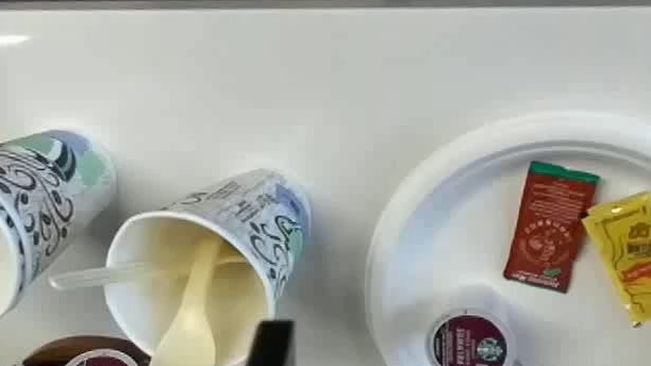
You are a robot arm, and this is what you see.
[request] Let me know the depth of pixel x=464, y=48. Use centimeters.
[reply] about 41.3cm
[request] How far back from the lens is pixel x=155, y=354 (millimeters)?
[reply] about 388mm
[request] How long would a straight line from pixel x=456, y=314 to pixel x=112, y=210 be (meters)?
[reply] about 0.234m
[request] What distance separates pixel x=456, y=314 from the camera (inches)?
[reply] about 16.3in
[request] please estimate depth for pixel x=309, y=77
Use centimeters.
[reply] about 44.2cm
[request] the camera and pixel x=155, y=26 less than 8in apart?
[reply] no
